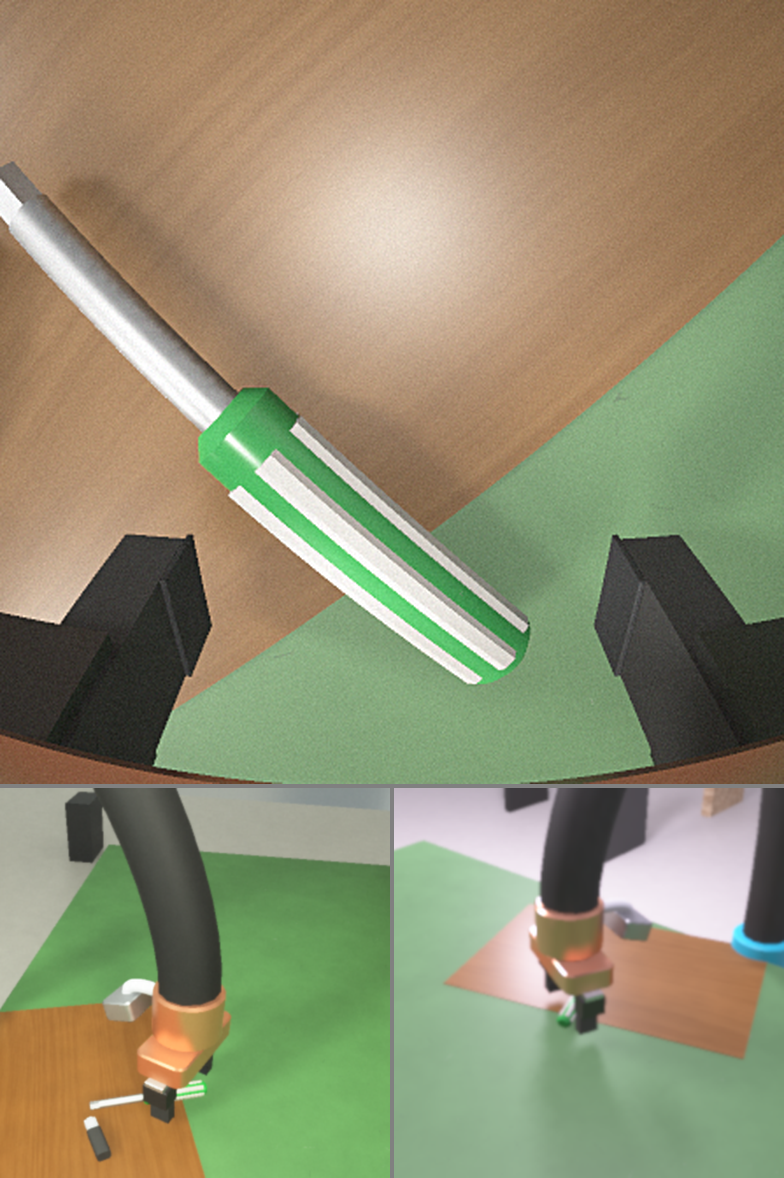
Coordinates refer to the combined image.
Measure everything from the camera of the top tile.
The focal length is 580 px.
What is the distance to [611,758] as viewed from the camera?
5.45 inches

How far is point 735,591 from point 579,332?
80 millimetres

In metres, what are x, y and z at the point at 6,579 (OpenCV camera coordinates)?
(-0.100, 0.048, 0.123)

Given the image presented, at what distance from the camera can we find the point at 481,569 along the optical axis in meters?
0.12

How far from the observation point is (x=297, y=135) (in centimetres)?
9.0

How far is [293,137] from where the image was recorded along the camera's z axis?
9.0 centimetres

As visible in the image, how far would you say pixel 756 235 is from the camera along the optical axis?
0.09m

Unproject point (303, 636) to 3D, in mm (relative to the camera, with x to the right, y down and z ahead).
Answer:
(-20, 55, 124)

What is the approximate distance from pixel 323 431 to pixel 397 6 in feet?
0.25

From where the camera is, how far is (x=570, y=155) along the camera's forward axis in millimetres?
90

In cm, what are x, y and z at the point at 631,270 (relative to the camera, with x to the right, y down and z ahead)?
(4.2, -2.1, 9.6)

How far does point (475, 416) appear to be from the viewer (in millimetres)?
105

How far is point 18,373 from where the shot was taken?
0.10 m

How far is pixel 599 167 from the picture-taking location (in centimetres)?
9.0

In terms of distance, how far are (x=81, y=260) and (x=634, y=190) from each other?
0.309 ft
